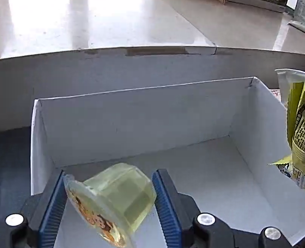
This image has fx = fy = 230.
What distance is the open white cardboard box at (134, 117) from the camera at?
0.269 meters.

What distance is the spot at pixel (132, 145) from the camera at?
0.302 meters.

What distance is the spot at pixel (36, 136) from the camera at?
0.188 meters.

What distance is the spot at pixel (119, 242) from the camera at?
0.102 meters.

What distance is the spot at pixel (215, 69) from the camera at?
0.362 meters.

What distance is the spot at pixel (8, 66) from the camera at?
0.250 meters.

